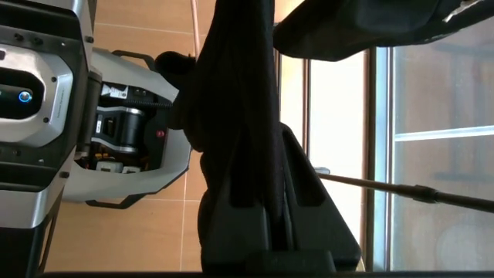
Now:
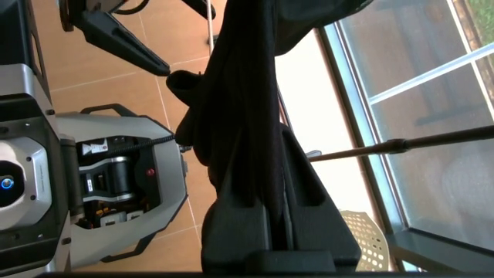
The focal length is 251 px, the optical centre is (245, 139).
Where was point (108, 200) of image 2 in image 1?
[110, 147]
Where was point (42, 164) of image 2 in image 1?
[65, 90]
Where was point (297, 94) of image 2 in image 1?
[326, 107]
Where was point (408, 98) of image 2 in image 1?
[436, 148]
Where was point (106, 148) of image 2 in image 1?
[124, 96]
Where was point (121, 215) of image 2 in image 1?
[118, 166]
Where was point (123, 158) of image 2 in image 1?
[138, 112]
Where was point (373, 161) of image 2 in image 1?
[378, 197]
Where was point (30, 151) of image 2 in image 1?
[57, 72]
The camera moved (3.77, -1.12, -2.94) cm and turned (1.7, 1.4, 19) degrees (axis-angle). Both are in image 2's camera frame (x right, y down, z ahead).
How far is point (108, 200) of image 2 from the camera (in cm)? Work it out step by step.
Match in image 1: (110, 147)
Lens distortion: small
Corrected for the turn = (110, 147) rotated by (-1.7, -1.4, -19) degrees = (113, 200)
Shift in x = 113 - 108 = 5 px, too small to triangulate
Estimated depth ≈ 94.7 cm
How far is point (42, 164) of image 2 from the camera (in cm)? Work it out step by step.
Match in image 1: (65, 90)
Lens distortion: small
Corrected for the turn = (65, 90) rotated by (-1.7, -1.4, -19) degrees = (51, 160)
Shift in x = 51 - 42 = 9 px, too small to triangulate
Estimated depth ≈ 40.2 cm
